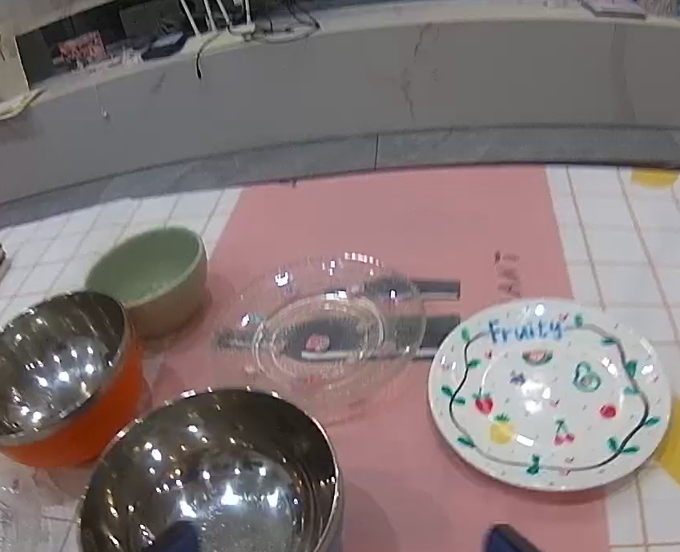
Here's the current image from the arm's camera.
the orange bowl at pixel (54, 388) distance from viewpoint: 36.9 centimeters
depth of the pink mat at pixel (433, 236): 48.2 centimeters
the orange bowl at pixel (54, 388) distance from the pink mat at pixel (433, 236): 30.9 centimeters
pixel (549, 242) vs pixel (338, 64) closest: pixel (549, 242)
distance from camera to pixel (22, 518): 33.0 centimeters
